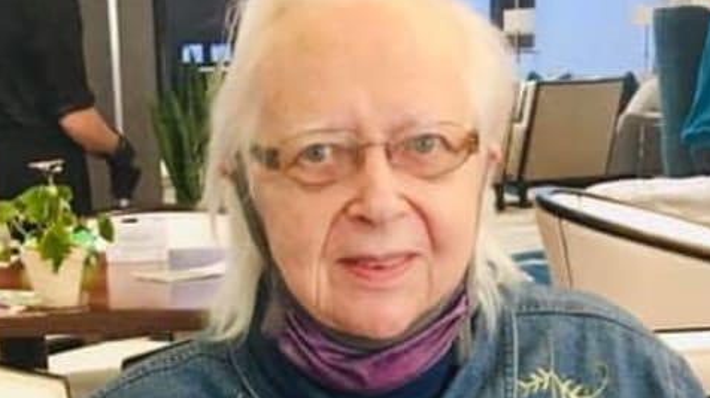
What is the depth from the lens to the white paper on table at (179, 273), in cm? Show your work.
Edge pixels: (137, 279), (224, 269)
Real size across the view ≈ 19.1 cm
Size in the image = √((224 - 137)² + (279 - 269)²) = 88 px
Focal length ≈ 1360 px
Depth = focal length × real size / size in the image = 1360 × 19.1 / 88 = 295.2 cm
